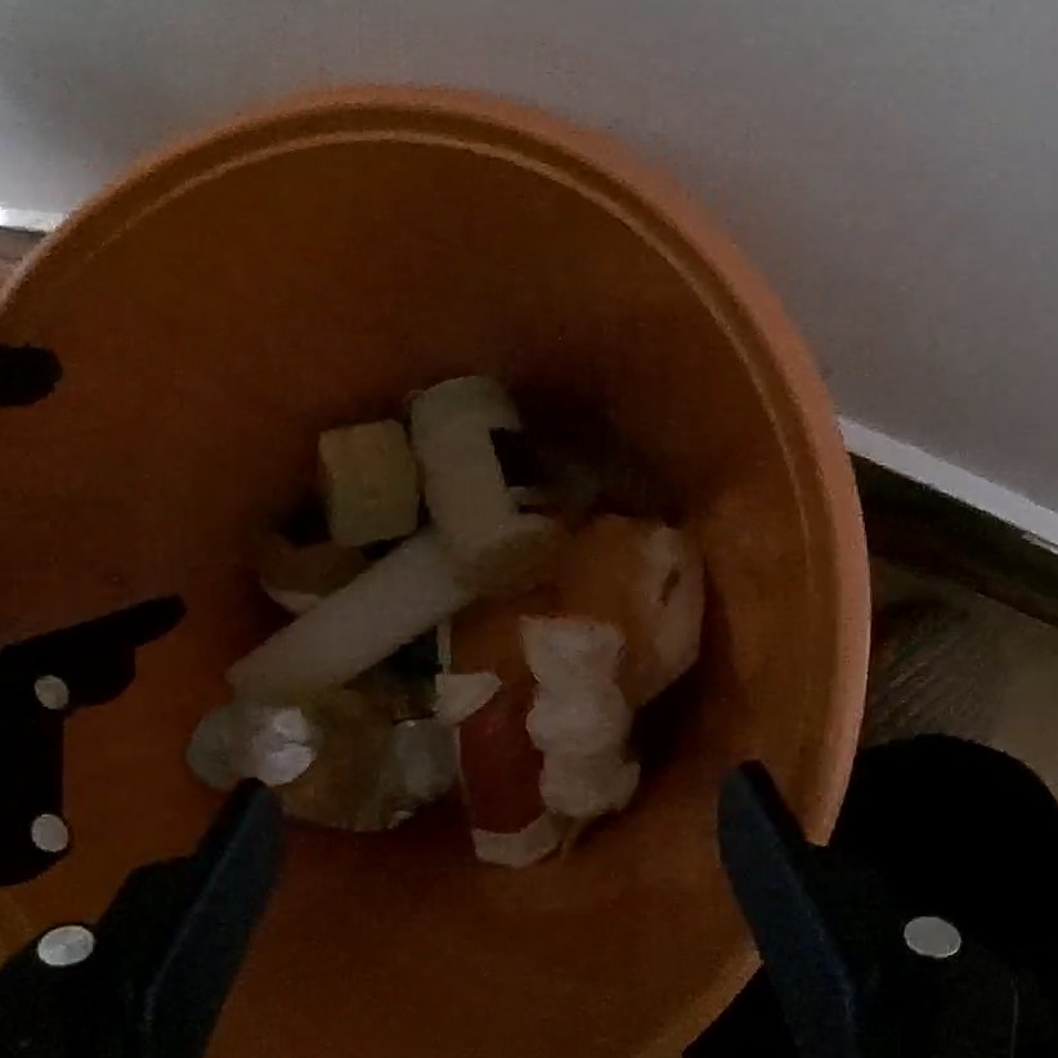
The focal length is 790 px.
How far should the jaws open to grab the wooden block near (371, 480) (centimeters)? 3.8 cm
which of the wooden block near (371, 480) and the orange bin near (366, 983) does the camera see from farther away the wooden block
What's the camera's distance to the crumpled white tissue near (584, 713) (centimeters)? 28.1 cm
